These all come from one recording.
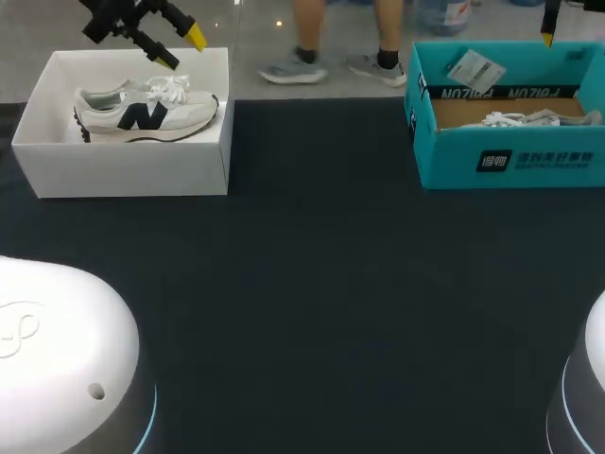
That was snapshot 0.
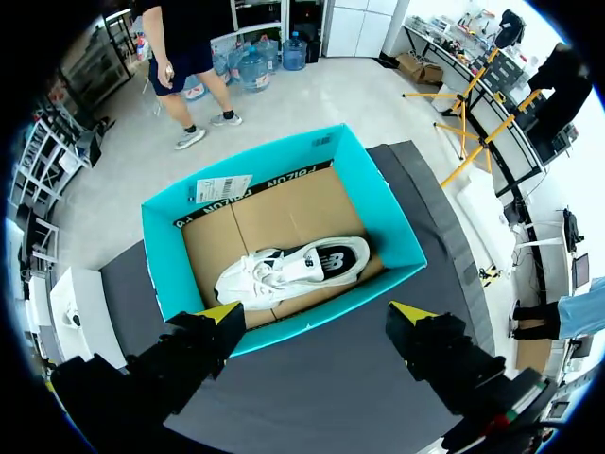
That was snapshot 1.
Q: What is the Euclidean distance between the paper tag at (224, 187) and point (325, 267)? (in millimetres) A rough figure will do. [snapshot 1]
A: 244 mm.
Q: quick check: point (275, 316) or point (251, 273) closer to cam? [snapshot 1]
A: Point (251, 273).
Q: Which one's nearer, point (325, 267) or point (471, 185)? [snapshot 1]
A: Point (325, 267).
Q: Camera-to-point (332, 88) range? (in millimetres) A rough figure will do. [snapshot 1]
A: 1627 mm.
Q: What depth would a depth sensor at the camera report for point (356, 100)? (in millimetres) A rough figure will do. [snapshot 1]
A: 1602 mm.
